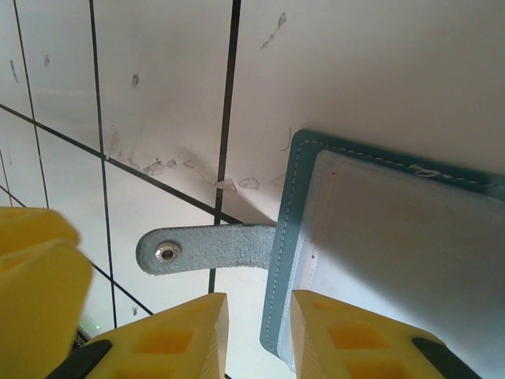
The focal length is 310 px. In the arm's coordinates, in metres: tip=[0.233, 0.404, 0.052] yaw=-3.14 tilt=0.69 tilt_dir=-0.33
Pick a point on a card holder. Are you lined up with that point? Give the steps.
Card holder: pixel (394, 237)
Spot straight below the gripper: (309, 267)
Gap right in the picture ≈ 0.028 m
Gap up in the picture ≈ 0.019 m
Picture right, in the arm's axes = (cos(yaw), sin(yaw)) = (cos(-3.14), sin(-3.14)) = (-1.000, -0.002)
Picture up, in the arm's axes = (-sin(yaw), cos(yaw)) = (0.002, -1.000)
Move = gap right × picture right + gap up × picture up = 0.028 × (-1.000, -0.002) + 0.019 × (0.002, -1.000) = (-0.028, -0.019) m
New position = tip + move = (0.233, 0.404) + (-0.028, -0.019) = (0.205, 0.385) m
Distance to move = √((-0.028)² + (-0.019)²) = 0.034 m
Lined up (within 0.02 m)? 0.034 ≥ 0.02, so no
